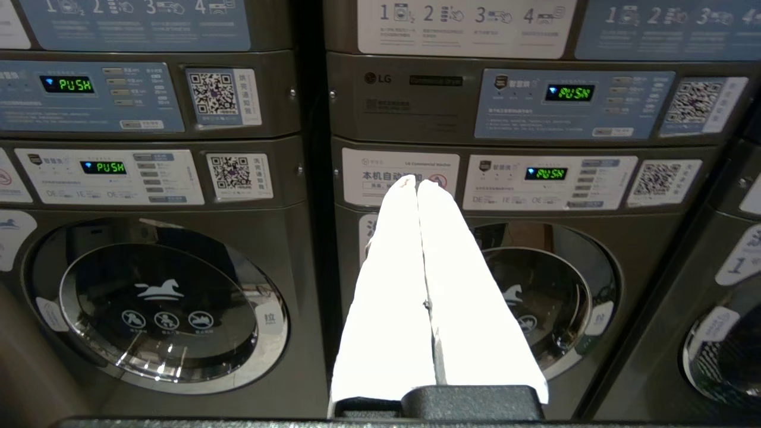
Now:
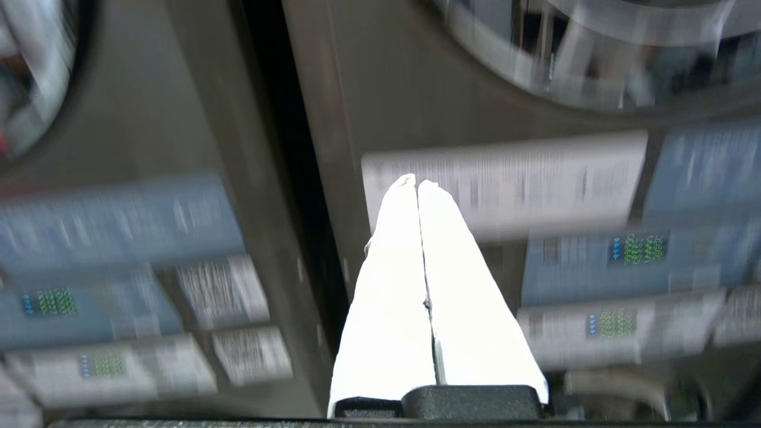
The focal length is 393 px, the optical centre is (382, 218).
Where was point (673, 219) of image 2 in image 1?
[597, 64]
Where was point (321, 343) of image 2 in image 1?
[300, 175]
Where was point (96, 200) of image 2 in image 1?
out of view
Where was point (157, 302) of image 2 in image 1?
[166, 98]
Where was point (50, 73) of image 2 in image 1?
out of view
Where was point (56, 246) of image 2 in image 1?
[88, 23]
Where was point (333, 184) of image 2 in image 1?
out of view
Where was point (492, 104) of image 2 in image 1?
out of view
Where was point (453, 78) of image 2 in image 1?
out of view
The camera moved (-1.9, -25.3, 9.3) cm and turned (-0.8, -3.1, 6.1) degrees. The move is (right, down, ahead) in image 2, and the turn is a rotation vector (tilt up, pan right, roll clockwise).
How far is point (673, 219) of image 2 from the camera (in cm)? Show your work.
Same point in image 1: (597, 64)
Lens distortion: small
Without the rotation = (597, 64) rotated by (0.8, 3.1, -6.1) degrees = (608, 29)
Disparity in y = 29 - 219 = -190 px
Pixels from centre = 29 - 218 = -189 px
Depth = (focal length * move down - pixels from centre * move ahead) / disparity = (393 * (-25.3) - (-189) * 9.3) / (-190) = (-9942.9 - (-1757.7)) / (-190) = -8185.2 / (-190) = 43.1 cm
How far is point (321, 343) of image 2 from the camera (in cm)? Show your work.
Same point in image 1: (300, 175)
Lens distortion: small
Without the rotation = (300, 175) rotated by (0.8, 3.1, -6.1) degrees = (317, 178)
Disparity in y = 178 - 343 = -165 px
Pixels from centre = 178 - 218 = -40 px
Depth = (focal length * move down - pixels from centre * move ahead) / disparity = (393 * (-25.3) - (-40) * 9.3) / (-165) = (-9942.9 - (-372)) / (-165) = -9570.9 / (-165) = 58.0 cm
